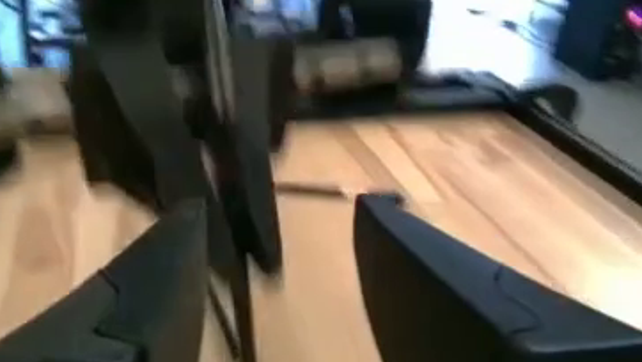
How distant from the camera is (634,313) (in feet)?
1.320

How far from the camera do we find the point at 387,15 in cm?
20.4

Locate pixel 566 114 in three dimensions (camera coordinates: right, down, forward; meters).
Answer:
(0.259, -0.073, 0.654)

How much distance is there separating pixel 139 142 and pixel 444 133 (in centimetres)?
47.5

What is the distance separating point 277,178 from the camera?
491 mm

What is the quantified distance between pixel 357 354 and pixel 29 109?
23.5cm

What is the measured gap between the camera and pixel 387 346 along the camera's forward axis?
9.5 cm

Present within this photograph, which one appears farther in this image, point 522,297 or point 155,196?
point 155,196

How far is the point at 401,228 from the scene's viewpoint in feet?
0.305

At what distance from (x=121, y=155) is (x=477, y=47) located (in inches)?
142.90

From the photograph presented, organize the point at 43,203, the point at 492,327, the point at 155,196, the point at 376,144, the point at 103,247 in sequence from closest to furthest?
the point at 492,327 → the point at 155,196 → the point at 103,247 → the point at 43,203 → the point at 376,144

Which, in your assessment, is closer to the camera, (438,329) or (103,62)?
(438,329)

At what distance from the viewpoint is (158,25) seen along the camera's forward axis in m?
0.178

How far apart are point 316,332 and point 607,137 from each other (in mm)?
2636

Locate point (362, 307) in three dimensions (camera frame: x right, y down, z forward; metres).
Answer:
(0.024, 0.078, 0.375)

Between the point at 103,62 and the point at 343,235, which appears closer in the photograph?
the point at 103,62

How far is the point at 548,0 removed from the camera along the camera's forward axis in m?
4.014

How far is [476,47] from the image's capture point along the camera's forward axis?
3566 millimetres

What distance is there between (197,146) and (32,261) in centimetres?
26.4

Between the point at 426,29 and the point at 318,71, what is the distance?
0.137ft

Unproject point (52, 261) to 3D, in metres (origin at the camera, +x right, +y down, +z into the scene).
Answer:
(-0.180, 0.055, 0.371)

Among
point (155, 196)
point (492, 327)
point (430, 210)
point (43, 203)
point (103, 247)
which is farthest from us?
point (430, 210)

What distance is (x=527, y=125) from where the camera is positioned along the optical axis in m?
0.638
